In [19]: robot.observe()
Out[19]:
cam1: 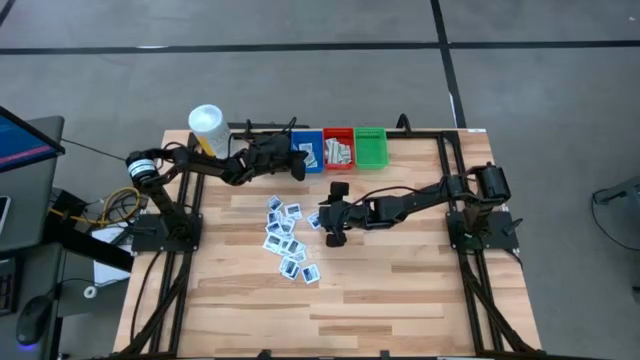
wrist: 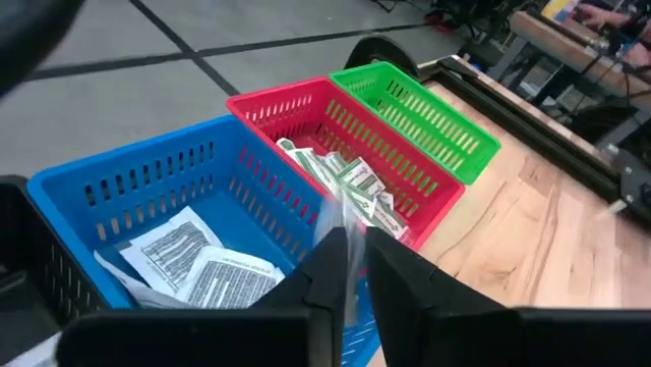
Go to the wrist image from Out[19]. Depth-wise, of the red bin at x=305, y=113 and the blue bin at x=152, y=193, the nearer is the blue bin.
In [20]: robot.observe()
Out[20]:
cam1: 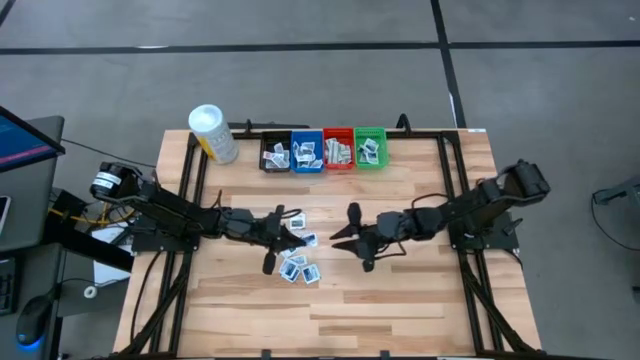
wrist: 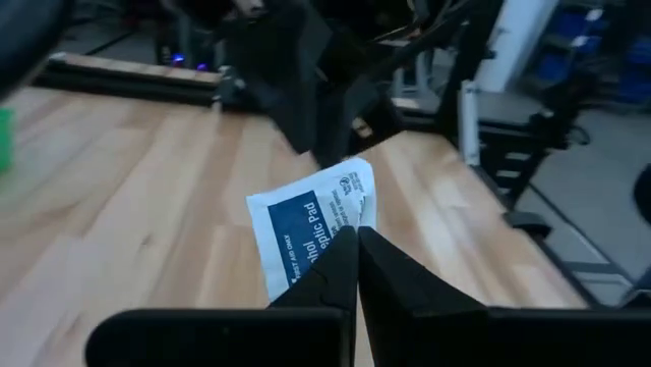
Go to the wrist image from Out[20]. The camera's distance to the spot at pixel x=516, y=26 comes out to 340.3 cm.
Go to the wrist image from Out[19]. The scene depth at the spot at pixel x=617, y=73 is 135.7 cm.
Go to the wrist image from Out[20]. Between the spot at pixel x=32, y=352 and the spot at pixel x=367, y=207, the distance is 23.8 cm.
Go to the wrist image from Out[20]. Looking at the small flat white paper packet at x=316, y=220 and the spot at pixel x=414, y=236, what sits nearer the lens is the small flat white paper packet at x=316, y=220.
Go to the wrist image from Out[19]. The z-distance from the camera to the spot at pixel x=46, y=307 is 15.4 cm.
